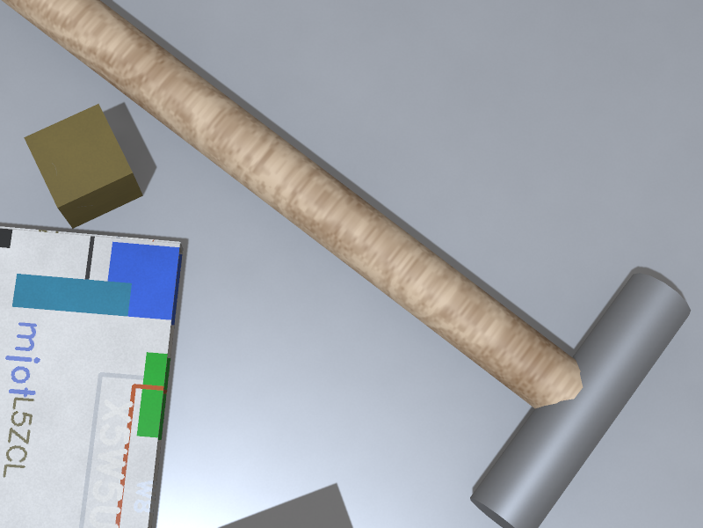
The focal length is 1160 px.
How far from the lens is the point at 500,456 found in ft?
1.449

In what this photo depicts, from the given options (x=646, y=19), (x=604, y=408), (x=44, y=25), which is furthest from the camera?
(x=646, y=19)

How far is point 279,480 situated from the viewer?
44.9 centimetres

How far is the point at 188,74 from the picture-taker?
1.508 feet

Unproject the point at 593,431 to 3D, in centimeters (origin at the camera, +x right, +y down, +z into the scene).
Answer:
(9.1, 6.3, 43.4)

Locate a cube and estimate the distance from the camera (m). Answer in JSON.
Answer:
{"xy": [83, 166], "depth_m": 0.441}

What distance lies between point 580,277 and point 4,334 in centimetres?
22.9

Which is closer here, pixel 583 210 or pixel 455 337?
pixel 455 337

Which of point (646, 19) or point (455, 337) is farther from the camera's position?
point (646, 19)

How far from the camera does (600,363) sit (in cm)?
43.9

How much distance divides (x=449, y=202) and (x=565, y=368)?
0.280 feet

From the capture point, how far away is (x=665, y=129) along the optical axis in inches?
19.24

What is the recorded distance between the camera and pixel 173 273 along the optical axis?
1.483 feet

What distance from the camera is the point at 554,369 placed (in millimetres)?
438

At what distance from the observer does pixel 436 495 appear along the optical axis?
0.450m

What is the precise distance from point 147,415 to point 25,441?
1.81 inches

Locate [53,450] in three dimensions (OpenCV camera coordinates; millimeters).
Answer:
(-112, 70, 435)

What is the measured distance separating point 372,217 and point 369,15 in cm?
9.9
